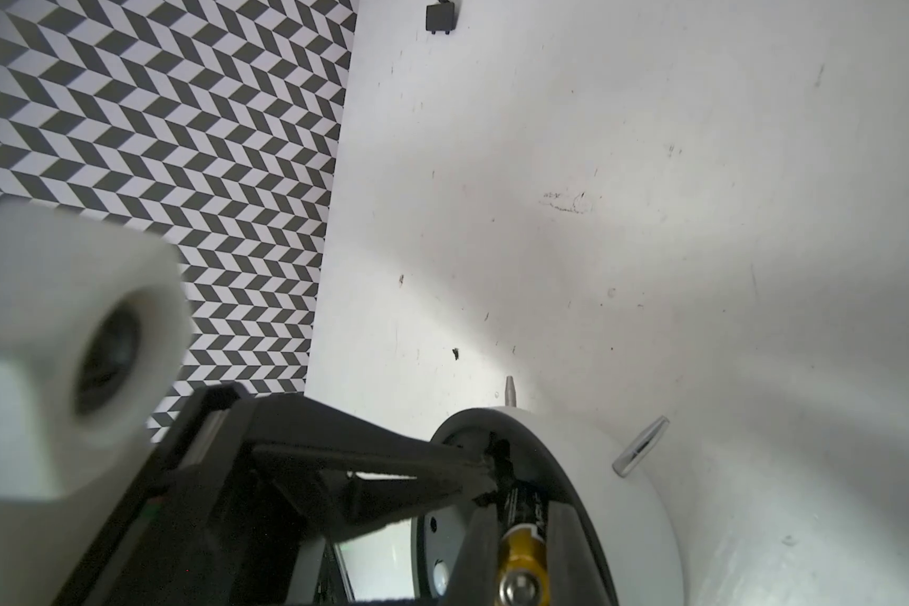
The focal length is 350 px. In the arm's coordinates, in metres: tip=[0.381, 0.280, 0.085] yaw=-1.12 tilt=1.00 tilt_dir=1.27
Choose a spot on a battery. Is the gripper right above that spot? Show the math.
Battery: pixel (523, 576)
Spot straight below the gripper: (558, 490)
Gap right in the image: about 0.017 m (measured parallel to the ground, though from here the point appears left of the landing spot)
Gap up in the image: about -0.007 m
Image right, in the arm's axes = (cos(yaw), sin(yaw)) = (cos(-1.12), sin(-1.12)) = (0.436, -0.900)
Image up, in the arm's axes = (-sin(yaw), cos(yaw)) = (0.900, 0.436)
Move = gap right * image right + gap up * image up = 0.017 * (0.436, -0.900) + (-0.007) * (0.900, 0.436) = (0.001, -0.018) m
Goal = tip + move = (0.381, 0.280) + (0.001, -0.018) = (0.382, 0.262) m
Length of the move = sqrt(0.001^2 + (-0.018)^2) = 0.018 m
Lined up (within 0.02 m)? 0.018 < 0.02, so yes
